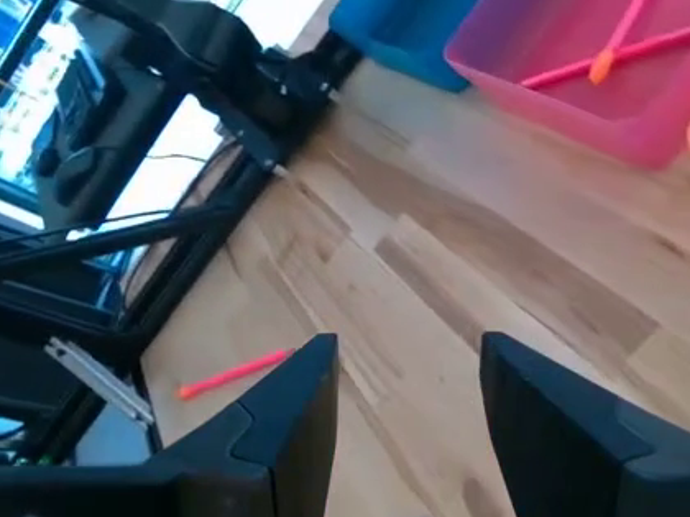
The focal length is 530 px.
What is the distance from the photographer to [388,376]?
0.411 metres

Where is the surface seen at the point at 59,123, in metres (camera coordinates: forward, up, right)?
(1.130, 0.281, -0.595)

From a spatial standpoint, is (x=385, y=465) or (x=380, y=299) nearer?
(x=385, y=465)

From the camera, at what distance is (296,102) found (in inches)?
24.48

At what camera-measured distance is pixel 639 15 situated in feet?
1.279

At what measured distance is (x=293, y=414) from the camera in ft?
0.229

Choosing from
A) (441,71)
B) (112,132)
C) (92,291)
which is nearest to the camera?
(441,71)

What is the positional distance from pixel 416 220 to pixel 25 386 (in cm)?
273.6

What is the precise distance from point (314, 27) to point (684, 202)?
560 mm

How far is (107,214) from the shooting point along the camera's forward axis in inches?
37.03

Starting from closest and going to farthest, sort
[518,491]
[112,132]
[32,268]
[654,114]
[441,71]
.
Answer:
[518,491] < [654,114] < [441,71] < [32,268] < [112,132]

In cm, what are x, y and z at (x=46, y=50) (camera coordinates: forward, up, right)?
(305.6, 117.7, -168.1)

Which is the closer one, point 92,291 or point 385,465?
point 385,465

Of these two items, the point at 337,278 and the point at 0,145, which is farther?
the point at 0,145

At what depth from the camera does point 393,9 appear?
0.595 metres

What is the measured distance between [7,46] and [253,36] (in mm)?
3116

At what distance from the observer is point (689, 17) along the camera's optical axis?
0.361 m

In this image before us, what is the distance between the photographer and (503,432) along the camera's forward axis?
3.60 inches

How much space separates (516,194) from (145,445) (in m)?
0.479

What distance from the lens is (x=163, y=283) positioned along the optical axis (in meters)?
0.695

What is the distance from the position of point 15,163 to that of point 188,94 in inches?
127.46

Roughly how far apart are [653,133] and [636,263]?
78 millimetres

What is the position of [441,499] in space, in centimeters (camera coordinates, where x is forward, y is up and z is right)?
(34.2, -15.8, 6.3)
